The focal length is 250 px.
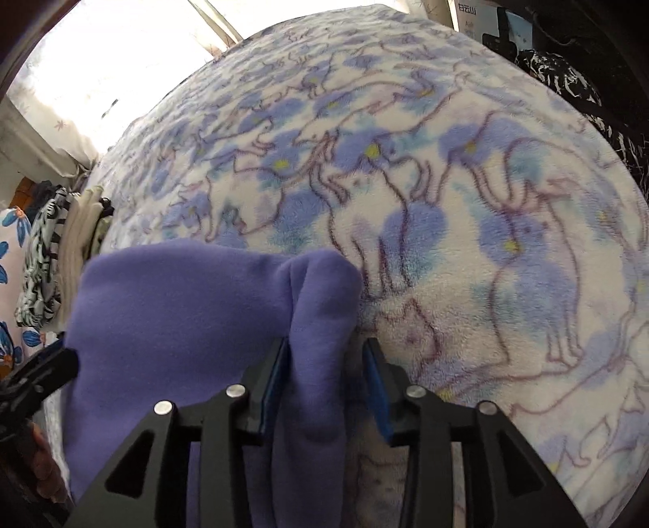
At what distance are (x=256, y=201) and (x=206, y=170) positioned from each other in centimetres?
11.3

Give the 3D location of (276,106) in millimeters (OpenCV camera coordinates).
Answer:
(-60, -210, 245)

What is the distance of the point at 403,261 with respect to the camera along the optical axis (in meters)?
0.139

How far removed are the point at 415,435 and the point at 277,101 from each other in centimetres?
33.9

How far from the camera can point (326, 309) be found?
0.363 ft

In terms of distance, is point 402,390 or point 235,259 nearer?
point 402,390

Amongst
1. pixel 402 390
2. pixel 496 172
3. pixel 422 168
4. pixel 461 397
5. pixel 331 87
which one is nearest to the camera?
pixel 402 390

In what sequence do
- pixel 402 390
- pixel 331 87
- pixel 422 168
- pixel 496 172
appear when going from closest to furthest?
pixel 402 390, pixel 496 172, pixel 422 168, pixel 331 87

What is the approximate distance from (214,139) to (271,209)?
18.3 centimetres

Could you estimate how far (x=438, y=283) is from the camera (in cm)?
12.7

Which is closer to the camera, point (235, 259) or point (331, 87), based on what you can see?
point (235, 259)

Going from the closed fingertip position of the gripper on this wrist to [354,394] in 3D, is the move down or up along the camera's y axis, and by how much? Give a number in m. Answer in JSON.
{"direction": "down", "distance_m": 0.027}

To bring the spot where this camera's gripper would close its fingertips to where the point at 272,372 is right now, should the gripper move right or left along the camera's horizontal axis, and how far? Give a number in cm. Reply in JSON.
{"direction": "left", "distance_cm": 2.1}

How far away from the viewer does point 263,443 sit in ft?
0.197

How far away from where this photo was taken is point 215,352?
4.20 inches

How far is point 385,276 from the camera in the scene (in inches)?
5.54

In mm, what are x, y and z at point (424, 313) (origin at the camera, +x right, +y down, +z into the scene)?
(53, 19, 125)

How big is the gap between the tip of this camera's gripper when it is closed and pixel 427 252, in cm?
7.8

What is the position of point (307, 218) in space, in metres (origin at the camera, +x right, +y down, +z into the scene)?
(-0.013, -0.043, 0.175)

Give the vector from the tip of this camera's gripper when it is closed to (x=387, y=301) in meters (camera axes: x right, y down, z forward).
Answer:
(0.034, -0.024, 0.006)

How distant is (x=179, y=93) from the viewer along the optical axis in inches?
20.24

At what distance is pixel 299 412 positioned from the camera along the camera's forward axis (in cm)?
9.3

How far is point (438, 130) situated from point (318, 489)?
233 mm

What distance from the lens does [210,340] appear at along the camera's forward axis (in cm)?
10.7

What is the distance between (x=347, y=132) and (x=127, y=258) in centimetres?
19.3

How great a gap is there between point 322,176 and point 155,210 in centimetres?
24.5

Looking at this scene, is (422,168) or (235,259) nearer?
(235,259)
